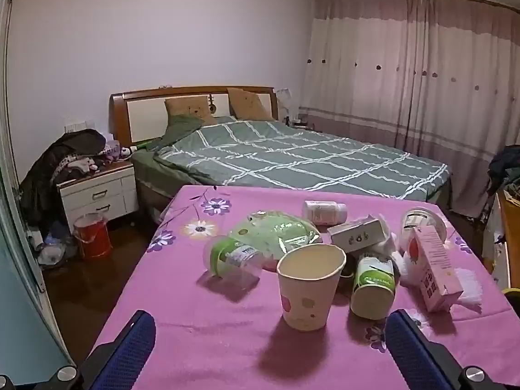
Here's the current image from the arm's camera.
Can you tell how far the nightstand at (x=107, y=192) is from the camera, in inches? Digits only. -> 68.6
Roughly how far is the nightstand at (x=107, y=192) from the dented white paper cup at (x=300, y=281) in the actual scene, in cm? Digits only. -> 190.1
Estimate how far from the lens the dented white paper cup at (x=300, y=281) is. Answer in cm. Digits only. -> 26.6
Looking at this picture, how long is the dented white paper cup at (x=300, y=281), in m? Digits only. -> 0.100
